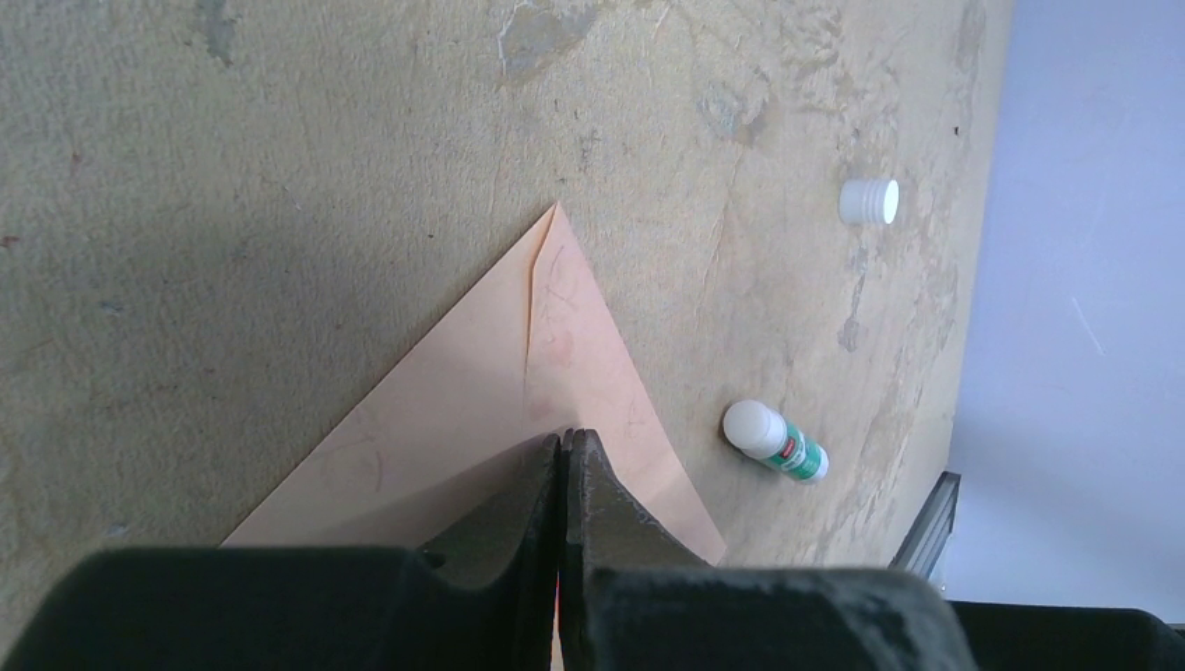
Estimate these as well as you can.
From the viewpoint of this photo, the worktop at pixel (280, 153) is 9 cm away.
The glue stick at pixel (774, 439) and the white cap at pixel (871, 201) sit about 12 cm from each other.
